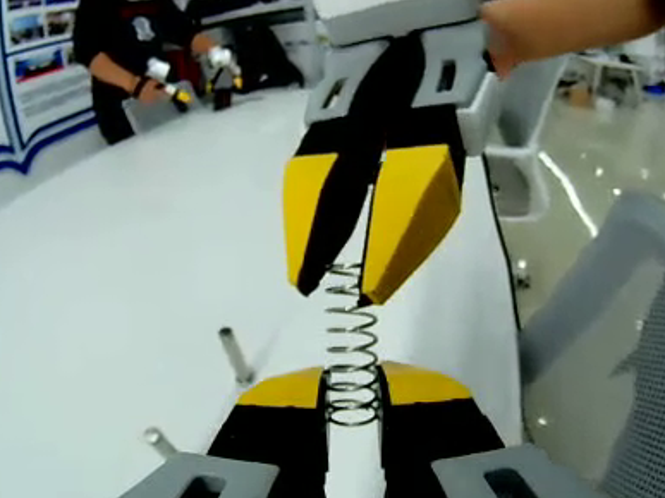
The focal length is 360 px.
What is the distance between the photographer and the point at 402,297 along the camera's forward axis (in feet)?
1.174

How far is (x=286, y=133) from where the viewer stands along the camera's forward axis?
3.062 ft

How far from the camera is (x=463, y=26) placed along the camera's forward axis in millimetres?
136

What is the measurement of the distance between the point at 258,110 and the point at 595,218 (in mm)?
1813

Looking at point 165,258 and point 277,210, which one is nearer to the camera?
point 165,258

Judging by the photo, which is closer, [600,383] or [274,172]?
[600,383]

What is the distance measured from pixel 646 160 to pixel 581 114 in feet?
4.912

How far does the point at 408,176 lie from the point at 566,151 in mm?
3099

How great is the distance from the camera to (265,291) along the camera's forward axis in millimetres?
388

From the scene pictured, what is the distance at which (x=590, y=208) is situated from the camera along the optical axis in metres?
1.725

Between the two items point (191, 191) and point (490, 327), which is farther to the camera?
point (191, 191)

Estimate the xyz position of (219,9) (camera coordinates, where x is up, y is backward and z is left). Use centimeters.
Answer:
(158.7, -198.2, 78.9)

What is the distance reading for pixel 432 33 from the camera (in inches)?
5.63

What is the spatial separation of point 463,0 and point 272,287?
1.080 ft

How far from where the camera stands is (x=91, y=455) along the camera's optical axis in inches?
8.37

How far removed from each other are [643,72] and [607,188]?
10.462 ft

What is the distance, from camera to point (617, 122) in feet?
9.889

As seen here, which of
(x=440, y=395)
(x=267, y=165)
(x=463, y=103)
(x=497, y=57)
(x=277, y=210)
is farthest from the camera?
(x=267, y=165)

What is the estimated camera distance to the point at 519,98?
0.983m

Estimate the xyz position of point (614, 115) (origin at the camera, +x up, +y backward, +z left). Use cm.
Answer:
(147.4, -321.4, -343.0)

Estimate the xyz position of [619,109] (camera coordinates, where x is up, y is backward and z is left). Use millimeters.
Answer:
(1701, -3454, -3832)

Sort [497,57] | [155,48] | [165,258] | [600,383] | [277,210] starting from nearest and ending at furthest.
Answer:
[497,57], [600,383], [165,258], [277,210], [155,48]

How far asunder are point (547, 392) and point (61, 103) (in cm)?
263.4
